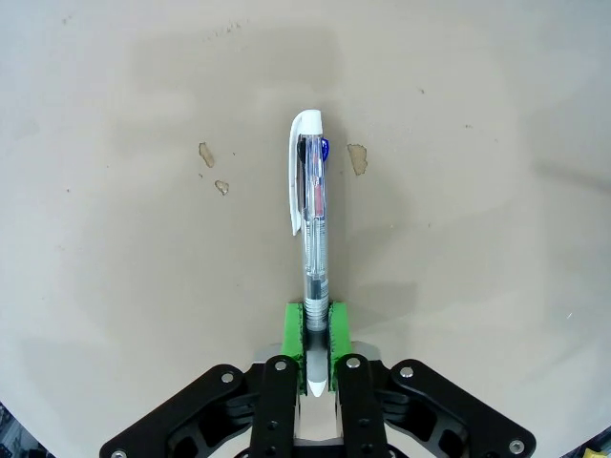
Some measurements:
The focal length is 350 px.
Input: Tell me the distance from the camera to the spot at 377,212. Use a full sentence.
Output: Measured from the camera, the spot at 377,212 is 0.131 m away.
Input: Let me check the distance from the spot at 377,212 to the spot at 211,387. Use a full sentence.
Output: The distance from the spot at 377,212 to the spot at 211,387 is 0.086 m.
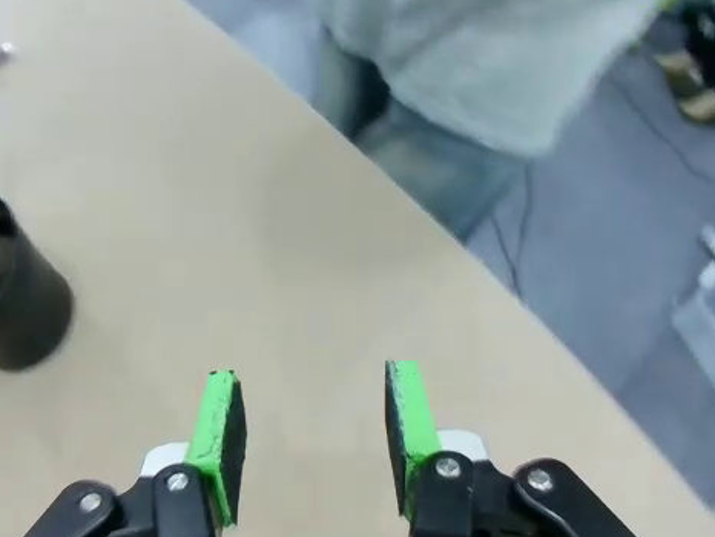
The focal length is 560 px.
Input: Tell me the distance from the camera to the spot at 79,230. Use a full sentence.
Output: Measured from the camera, the spot at 79,230 is 0.357 m away.
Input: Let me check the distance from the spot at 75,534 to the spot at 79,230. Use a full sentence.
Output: The distance from the spot at 75,534 to the spot at 79,230 is 0.319 m.
